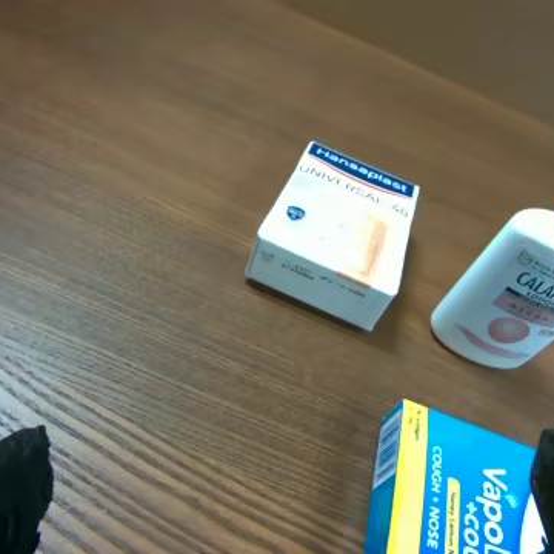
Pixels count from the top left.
### Suppose the image is mirrored across its horizontal midline. Is the blue-yellow Vapo box at 456,491 then right or left of centre?
Right

### If you cut the picture in two and binned the half without the part of the blue-yellow Vapo box at 456,491, which half, right or left, did you bin?
Left

